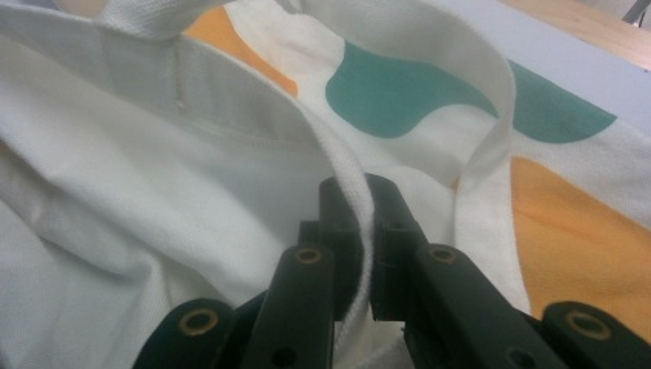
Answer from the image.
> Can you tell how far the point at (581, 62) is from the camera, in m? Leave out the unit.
0.257
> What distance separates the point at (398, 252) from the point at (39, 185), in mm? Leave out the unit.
135
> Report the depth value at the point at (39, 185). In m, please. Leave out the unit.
0.125
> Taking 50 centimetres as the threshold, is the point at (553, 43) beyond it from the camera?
No
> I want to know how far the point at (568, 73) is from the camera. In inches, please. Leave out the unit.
9.8
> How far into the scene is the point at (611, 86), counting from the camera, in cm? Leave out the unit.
24.2
